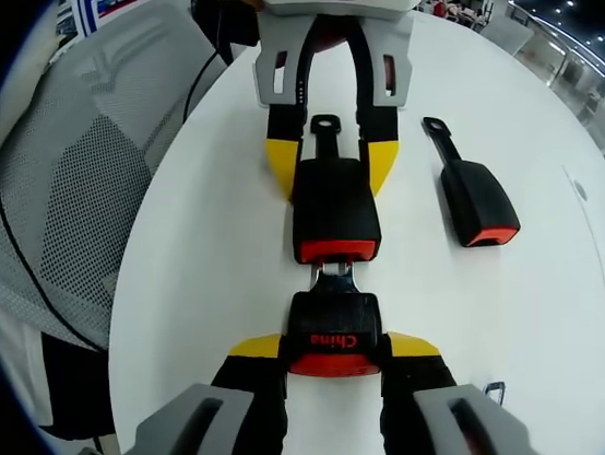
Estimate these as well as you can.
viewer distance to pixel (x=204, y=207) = 7.0 in.
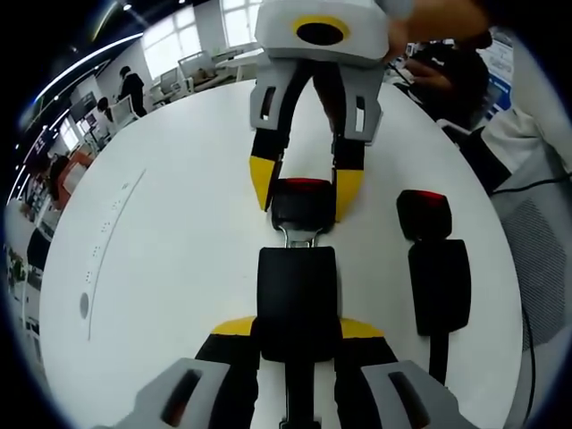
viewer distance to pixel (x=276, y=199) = 6.0 in.
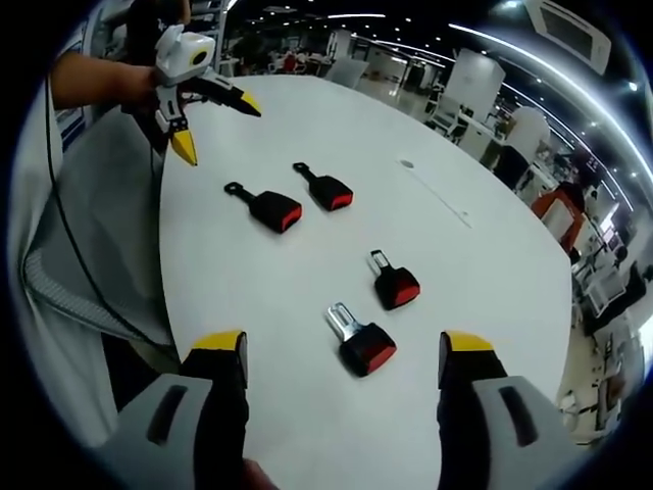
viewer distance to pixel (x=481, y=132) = 92.2 in.
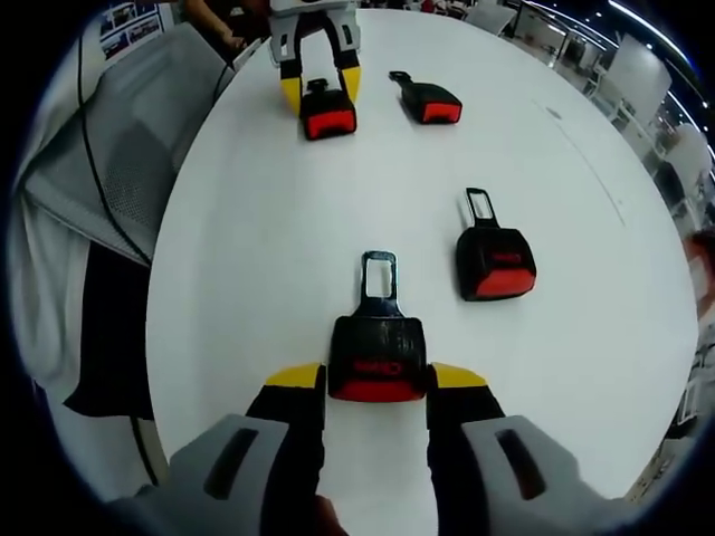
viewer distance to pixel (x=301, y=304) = 5.8 in.
